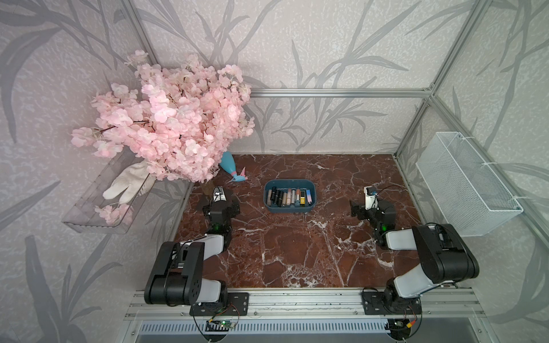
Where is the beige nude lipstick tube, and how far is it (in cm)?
(268, 202), 100.6 cm
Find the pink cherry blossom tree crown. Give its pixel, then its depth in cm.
(189, 135), 64.8 cm
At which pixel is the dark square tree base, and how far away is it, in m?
(206, 205), 0.854 m
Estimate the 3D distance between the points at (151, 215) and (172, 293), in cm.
56.4
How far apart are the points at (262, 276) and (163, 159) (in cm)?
55.3
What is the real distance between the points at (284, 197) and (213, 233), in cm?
41.5
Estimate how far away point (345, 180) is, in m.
1.117
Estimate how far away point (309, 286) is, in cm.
79.1
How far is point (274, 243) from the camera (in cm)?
89.8
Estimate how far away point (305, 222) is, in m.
0.960
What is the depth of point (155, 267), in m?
0.450
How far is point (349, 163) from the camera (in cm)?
119.6
